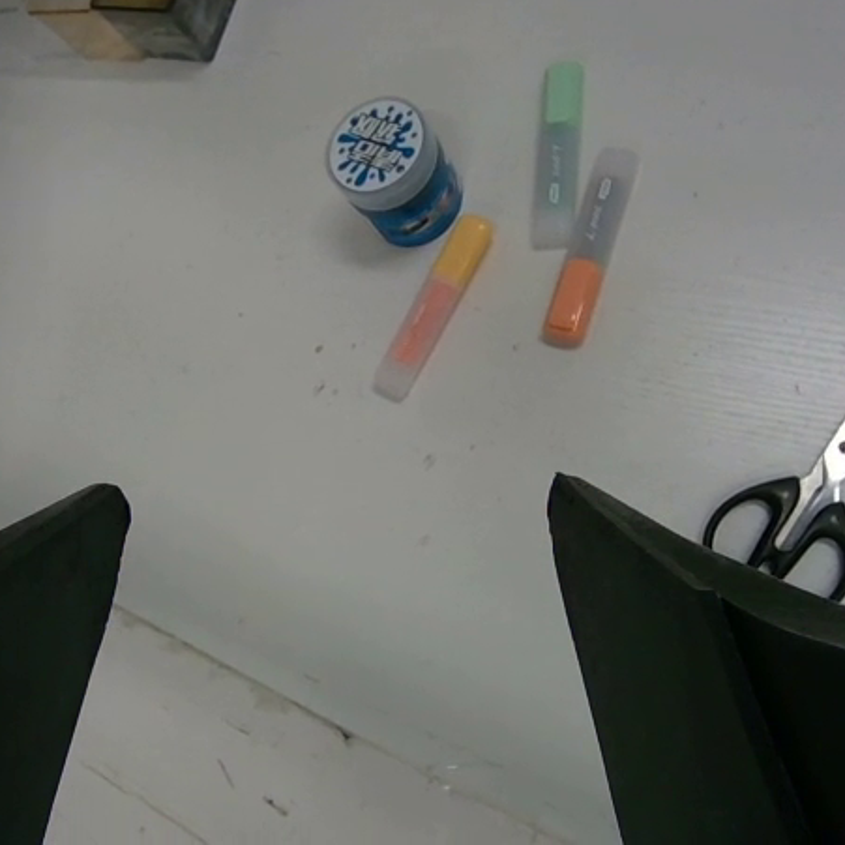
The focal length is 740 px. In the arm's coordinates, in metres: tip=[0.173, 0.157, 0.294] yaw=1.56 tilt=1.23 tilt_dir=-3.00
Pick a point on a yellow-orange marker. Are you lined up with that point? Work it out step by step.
Yellow-orange marker: pixel (467, 244)
Where the gripper would land, going straight down: (560, 589)
Error right in the image ≈ -0.032 m
Error up in the image ≈ 0.201 m
Image right, in the arm's axes = (cos(yaw), sin(yaw)) = (cos(1.56), sin(1.56)) = (0.011, 1.000)
Image up, in the arm's axes = (-sin(yaw), cos(yaw)) = (-1.000, 0.011)
Move = error right × image right + error up × image up = -0.032 × (0.011, 1.000) + 0.201 × (-1.000, 0.011) = (-0.201, -0.030) m
Goal = tip + move = (0.173, 0.157) + (-0.201, -0.030) = (-0.028, 0.127) m
Distance to move = √((-0.201)² + (-0.030)²) = 0.203 m
Lined up (within 0.02 m)? 0.203 ≥ 0.02, so no
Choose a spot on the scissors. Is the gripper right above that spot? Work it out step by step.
Scissors: pixel (804, 508)
Where the gripper would land, going straight down: (560, 589)
Error right in the image ≈ 0.119 m
Error up in the image ≈ 0.032 m
Image right, in the arm's axes = (cos(yaw), sin(yaw)) = (cos(1.56), sin(1.56)) = (0.011, 1.000)
Image up, in the arm's axes = (-sin(yaw), cos(yaw)) = (-1.000, 0.011)
Move = error right × image right + error up × image up = 0.119 × (0.011, 1.000) + 0.032 × (-1.000, 0.011) = (-0.031, 0.119) m
Goal = tip + move = (0.173, 0.157) + (-0.031, 0.119) = (0.142, 0.276) m
Distance to move = √((-0.031)² + 0.119²) = 0.123 m
Lined up (within 0.02 m)? 0.123 ≥ 0.02, so no
